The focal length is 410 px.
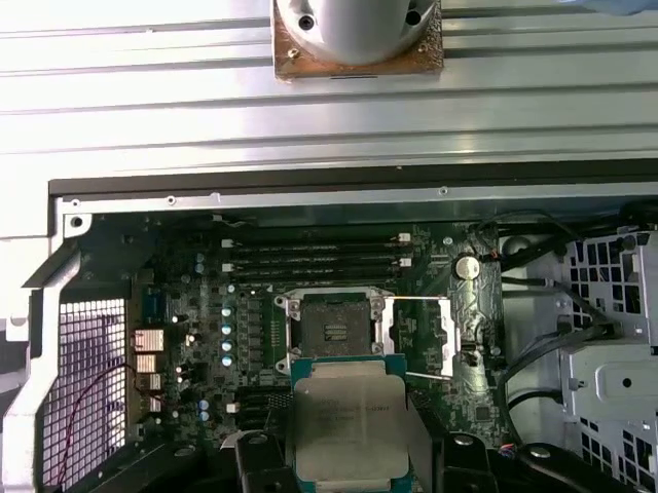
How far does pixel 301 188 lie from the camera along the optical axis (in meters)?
0.205

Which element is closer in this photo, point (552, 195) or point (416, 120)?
point (552, 195)

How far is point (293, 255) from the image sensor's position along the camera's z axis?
0.351 m

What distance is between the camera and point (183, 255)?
355mm

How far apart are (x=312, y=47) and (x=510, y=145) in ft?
0.665

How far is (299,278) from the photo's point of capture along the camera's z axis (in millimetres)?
350

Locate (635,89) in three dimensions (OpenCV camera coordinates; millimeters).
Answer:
(289, -151, 377)

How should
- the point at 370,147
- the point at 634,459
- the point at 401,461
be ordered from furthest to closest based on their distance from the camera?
the point at 370,147, the point at 634,459, the point at 401,461

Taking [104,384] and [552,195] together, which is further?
[104,384]

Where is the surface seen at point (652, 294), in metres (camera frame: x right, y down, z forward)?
(0.215, 0.029, 0.266)

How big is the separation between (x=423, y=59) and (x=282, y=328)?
276mm

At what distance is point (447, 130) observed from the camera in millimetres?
380

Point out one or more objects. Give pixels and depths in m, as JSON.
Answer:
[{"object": "round coin battery", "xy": [468, 267], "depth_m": 0.344}, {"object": "cpu cover", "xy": [422, 333], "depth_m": 0.346}]

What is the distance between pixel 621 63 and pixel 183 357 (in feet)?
1.583

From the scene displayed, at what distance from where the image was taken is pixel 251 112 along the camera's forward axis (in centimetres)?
38.7

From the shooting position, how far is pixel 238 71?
39.0 centimetres

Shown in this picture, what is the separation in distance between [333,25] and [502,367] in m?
0.315

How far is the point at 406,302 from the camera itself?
0.348 metres
